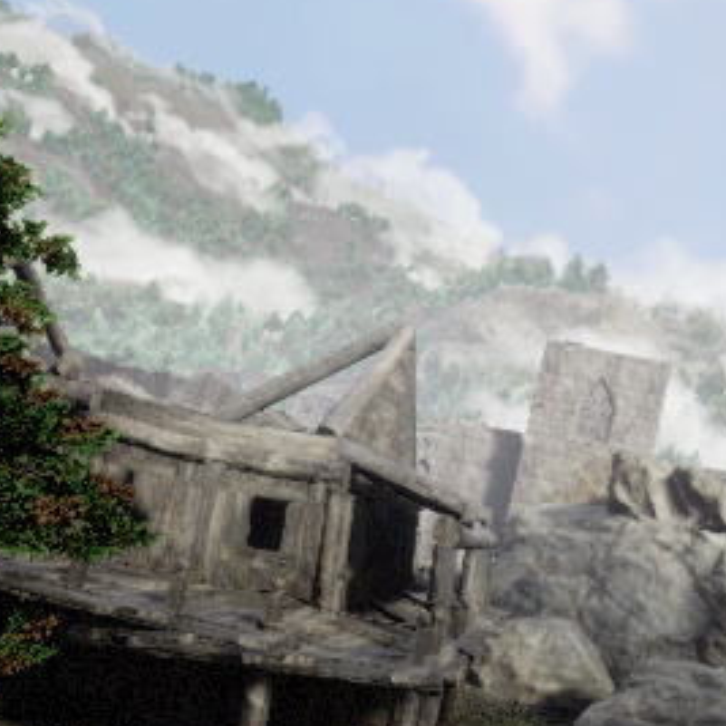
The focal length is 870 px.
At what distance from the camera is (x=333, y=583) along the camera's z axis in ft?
48.7

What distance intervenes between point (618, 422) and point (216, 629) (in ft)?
98.6

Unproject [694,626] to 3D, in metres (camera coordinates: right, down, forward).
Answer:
(8.61, 6.86, 20.88)

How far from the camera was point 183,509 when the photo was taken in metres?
15.9

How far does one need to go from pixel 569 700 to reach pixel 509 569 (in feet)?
20.9

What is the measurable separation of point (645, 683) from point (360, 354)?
929cm

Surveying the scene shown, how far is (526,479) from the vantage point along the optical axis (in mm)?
40165

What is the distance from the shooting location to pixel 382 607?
17107 mm

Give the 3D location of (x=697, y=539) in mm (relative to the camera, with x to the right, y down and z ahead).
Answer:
(9274, 4888, 22658)

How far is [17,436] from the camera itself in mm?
6109

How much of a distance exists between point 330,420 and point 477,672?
32.3 feet

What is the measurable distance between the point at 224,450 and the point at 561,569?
13.5m

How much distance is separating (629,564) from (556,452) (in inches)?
662

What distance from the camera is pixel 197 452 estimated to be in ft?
52.4

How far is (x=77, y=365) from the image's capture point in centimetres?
1625

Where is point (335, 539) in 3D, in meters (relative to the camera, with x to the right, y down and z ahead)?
(-0.44, 3.10, 15.01)

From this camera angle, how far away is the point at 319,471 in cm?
1540

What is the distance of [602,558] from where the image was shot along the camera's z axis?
960 inches
